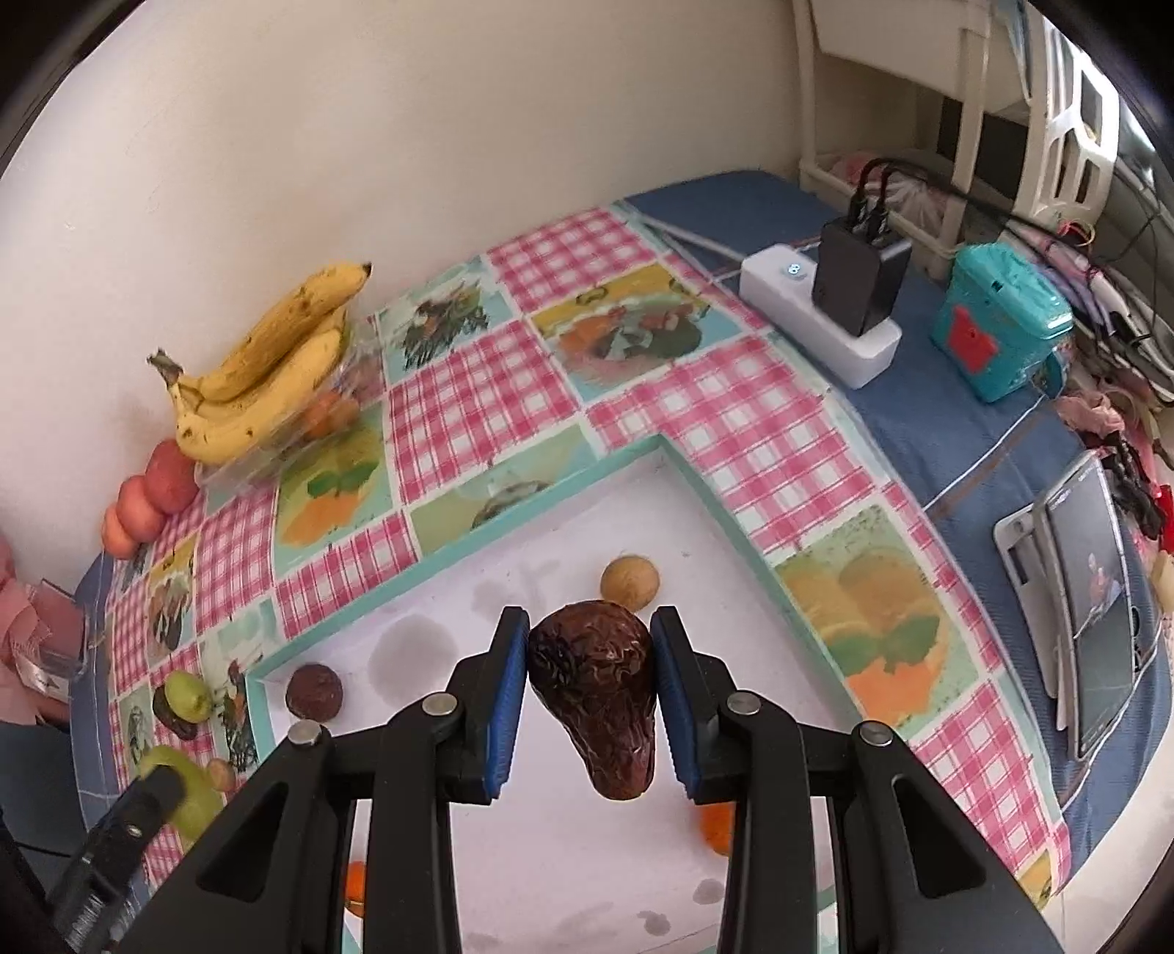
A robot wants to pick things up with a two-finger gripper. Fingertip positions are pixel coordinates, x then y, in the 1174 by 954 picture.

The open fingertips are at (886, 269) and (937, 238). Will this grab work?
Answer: No

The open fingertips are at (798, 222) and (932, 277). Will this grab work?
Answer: Yes

